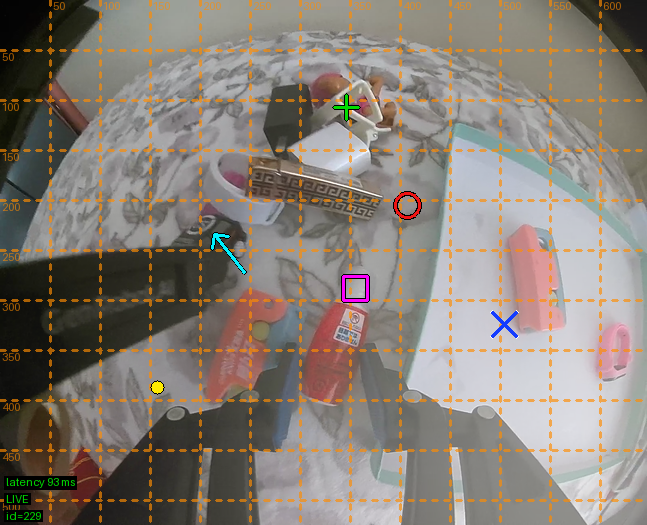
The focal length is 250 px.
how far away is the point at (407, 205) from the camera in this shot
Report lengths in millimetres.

Roughly 155 mm.

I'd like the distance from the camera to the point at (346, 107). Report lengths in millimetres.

The camera is 126 mm from the point at (346, 107).

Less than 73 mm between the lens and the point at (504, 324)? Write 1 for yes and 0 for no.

0

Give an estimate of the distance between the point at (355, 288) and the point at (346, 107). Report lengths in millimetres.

Roughly 113 mm in a straight line.

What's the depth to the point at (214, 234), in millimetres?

That's 125 mm.

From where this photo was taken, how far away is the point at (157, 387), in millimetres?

Around 139 mm.

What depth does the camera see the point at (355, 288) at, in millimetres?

It's 133 mm away.

